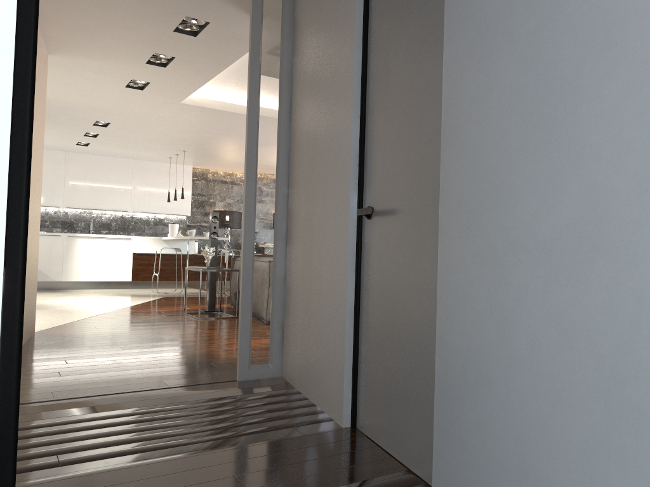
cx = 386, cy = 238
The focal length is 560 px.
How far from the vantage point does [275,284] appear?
3484 millimetres

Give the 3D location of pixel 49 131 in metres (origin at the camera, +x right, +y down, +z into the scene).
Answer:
(-5.10, -1.61, 8.45)

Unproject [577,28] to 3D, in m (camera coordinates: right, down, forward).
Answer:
(0.35, -0.38, 1.02)

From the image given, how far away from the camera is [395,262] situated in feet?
7.25

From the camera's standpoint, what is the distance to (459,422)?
1321 millimetres

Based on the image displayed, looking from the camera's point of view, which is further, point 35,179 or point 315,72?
point 35,179

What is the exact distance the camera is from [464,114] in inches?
53.2

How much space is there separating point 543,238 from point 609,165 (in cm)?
20

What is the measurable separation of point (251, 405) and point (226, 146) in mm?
7126

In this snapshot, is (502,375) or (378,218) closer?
(502,375)

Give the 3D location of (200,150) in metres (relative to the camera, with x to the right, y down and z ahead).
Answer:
(-3.21, -1.51, 9.67)

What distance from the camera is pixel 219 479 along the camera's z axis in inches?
74.9

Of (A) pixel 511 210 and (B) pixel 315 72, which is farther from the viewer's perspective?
(B) pixel 315 72

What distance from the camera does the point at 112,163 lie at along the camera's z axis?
10644mm

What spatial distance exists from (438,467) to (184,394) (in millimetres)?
2019

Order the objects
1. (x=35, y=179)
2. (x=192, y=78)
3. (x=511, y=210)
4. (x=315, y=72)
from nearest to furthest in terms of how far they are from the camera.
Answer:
1. (x=511, y=210)
2. (x=315, y=72)
3. (x=35, y=179)
4. (x=192, y=78)

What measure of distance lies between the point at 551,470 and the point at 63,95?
6996 millimetres

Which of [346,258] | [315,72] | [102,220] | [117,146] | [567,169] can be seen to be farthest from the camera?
[102,220]

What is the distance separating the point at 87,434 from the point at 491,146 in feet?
6.84

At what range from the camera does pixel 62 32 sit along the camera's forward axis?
14.8 ft

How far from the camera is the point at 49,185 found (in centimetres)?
1004

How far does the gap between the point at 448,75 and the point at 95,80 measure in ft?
18.1

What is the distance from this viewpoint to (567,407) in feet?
3.31
